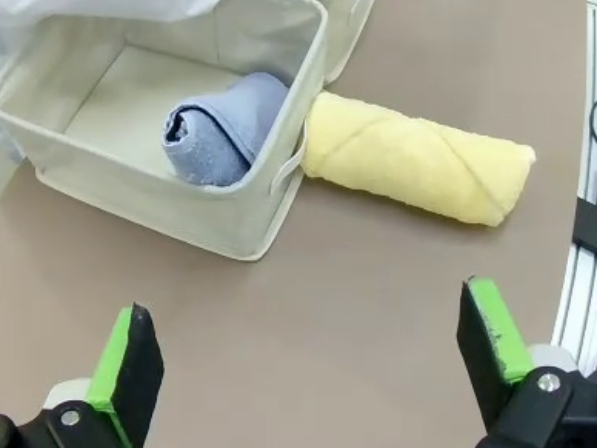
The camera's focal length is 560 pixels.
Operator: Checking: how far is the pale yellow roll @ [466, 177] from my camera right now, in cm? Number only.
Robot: 47.9
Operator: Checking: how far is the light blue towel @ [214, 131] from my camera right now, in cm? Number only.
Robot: 40.7
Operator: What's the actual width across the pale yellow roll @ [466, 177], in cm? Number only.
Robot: 7.9
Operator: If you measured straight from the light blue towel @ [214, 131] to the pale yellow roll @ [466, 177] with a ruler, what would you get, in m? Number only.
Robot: 0.236
